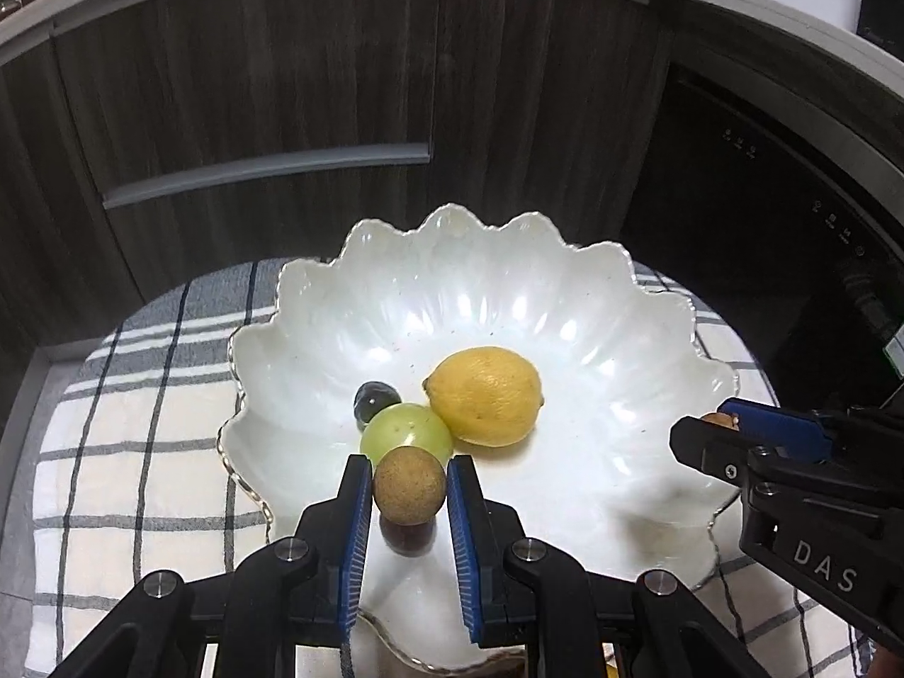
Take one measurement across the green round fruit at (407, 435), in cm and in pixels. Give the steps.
True size: about 4.5 cm
Opposite edges: (361, 434), (451, 436)
Size in the image = sqrt((451 - 361)^2 + (436 - 434)^2) = 90 px
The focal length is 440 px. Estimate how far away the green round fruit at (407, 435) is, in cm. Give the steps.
Depth = focal length * true size / size in the image = 440 * 4.5 / 90 = 22.0 cm
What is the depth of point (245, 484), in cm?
17.2
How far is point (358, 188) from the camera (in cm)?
70.3
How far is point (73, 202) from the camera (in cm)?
57.9
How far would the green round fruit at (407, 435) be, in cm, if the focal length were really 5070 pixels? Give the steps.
Depth = focal length * true size / size in the image = 5070 * 4.5 / 90 = 253.5 cm
